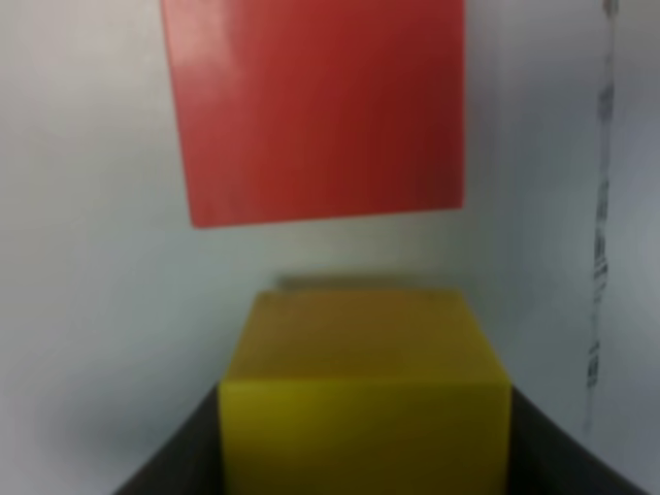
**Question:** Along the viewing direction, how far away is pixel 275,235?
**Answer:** 130 mm.

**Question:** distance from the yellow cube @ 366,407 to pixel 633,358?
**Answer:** 82 mm.

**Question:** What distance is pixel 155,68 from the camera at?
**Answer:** 118 mm.

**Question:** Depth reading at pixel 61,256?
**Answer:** 127 mm.

